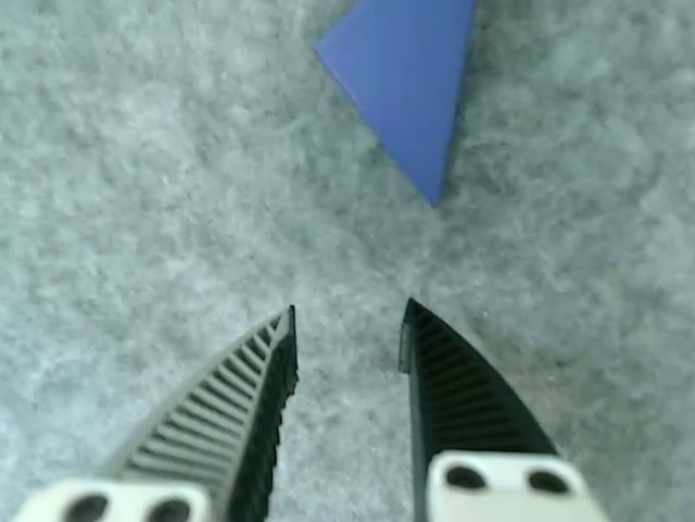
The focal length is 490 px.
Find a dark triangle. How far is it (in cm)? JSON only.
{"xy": [407, 76], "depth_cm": 11.0}
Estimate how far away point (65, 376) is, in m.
0.145
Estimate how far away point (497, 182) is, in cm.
12.8
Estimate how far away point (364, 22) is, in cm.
10.6
